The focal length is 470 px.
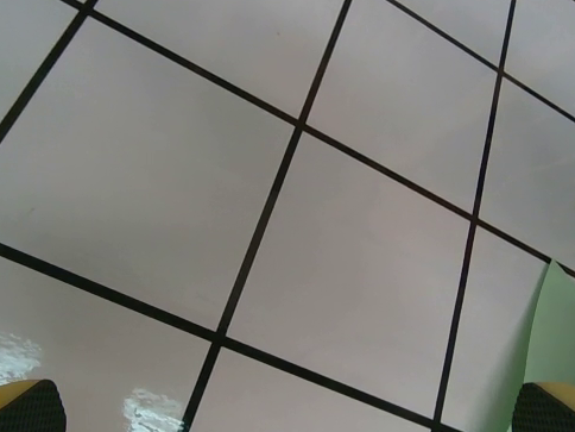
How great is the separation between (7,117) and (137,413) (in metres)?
0.114

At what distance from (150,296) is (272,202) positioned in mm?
62

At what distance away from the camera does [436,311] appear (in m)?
0.210

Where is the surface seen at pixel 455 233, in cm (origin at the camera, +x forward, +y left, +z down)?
(22.7, -8.1, 0.9)

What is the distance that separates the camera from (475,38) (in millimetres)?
276

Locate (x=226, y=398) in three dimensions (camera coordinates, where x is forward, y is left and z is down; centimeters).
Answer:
(16.5, 2.2, 6.5)

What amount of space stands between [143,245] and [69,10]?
100mm

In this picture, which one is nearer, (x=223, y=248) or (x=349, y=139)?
(x=223, y=248)

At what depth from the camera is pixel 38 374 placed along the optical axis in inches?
5.76

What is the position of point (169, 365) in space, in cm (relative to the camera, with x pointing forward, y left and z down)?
(16.2, 4.1, 5.2)

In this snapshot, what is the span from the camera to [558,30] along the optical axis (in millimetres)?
311

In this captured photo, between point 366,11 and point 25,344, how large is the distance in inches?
8.64

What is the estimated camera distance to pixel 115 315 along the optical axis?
6.31 inches

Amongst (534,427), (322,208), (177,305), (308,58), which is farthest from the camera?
(308,58)

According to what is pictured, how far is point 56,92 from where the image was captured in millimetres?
176

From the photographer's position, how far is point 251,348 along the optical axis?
174mm

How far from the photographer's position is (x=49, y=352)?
0.149m

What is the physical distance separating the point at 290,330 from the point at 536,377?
12.7 centimetres

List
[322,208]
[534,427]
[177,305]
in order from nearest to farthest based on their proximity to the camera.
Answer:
[534,427] → [177,305] → [322,208]

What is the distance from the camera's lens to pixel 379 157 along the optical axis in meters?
0.224

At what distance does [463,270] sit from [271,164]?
0.105 meters

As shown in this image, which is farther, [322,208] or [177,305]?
[322,208]
